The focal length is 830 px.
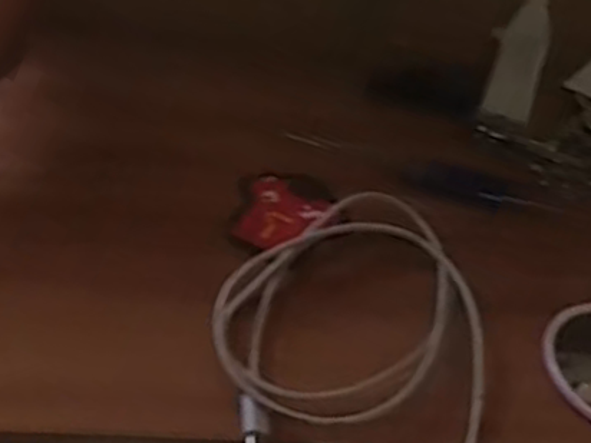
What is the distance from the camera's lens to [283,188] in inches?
16.16

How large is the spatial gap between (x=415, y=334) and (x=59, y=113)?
195 mm

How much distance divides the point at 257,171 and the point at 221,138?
1.05 inches

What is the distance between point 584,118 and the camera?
473 millimetres

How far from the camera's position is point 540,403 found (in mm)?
348

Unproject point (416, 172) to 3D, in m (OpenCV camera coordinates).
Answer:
(0.059, -0.025, 0.430)

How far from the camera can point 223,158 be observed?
0.417 m

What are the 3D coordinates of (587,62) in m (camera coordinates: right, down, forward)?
(0.173, -0.097, 0.527)

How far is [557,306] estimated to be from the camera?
382 millimetres

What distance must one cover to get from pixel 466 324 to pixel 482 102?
0.164 metres

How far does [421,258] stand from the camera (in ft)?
1.264

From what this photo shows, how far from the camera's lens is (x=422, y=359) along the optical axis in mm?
340

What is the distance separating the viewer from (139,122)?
0.412 m

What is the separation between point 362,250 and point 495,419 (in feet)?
0.301

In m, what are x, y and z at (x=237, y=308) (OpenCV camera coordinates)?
(-0.026, 0.037, 0.348)

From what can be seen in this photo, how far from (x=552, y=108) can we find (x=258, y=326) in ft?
0.763

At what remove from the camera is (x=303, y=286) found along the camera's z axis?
367 millimetres
